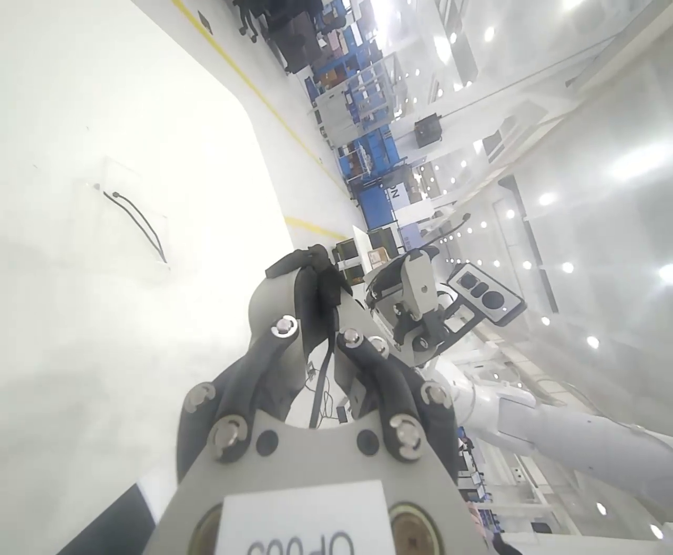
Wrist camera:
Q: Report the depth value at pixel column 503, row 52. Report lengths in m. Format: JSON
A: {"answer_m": 3.99}
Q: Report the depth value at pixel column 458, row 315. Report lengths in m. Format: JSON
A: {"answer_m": 0.26}
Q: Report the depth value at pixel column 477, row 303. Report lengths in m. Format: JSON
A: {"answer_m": 0.23}
